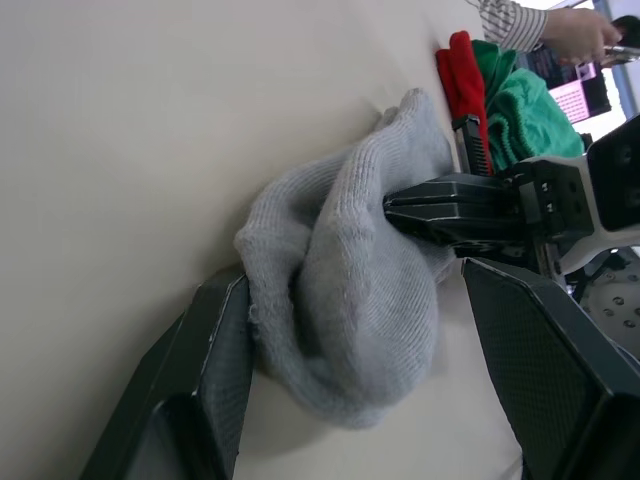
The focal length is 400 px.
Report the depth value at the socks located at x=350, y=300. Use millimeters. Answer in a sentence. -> That's 82 millimetres.
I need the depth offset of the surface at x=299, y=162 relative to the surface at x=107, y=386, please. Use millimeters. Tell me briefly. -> Approximately 53 millimetres.
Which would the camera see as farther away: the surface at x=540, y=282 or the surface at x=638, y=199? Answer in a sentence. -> It's the surface at x=638, y=199.
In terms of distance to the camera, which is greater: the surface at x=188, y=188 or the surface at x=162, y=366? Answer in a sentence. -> The surface at x=188, y=188 is the farther one.
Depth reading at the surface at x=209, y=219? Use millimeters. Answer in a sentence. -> It's roughly 91 millimetres from the lens.
